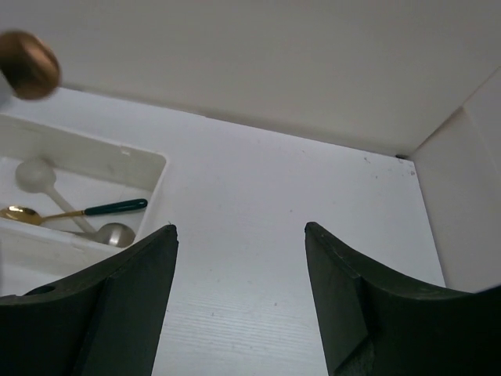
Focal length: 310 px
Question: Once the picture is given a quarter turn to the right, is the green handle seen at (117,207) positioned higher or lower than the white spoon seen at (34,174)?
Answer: Lower

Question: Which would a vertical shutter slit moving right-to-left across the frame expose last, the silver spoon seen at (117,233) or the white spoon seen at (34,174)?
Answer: The white spoon

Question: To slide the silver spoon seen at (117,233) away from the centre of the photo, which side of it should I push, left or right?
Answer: Right

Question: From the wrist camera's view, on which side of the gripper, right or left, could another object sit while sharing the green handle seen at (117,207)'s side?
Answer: Left

